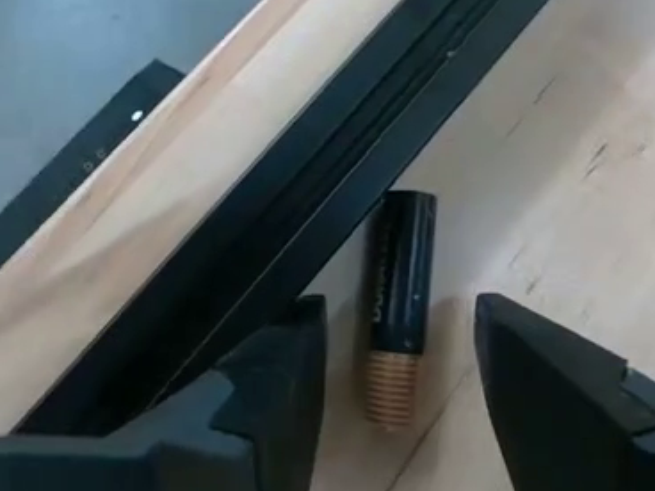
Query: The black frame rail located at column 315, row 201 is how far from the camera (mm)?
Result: 100 millimetres
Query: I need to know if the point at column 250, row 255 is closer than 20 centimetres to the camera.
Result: yes
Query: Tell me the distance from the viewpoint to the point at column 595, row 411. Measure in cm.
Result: 6.4 centimetres
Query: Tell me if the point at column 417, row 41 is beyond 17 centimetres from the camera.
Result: no
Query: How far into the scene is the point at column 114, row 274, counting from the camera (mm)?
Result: 95 millimetres
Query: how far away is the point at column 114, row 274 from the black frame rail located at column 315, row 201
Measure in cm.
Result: 3.5 centimetres
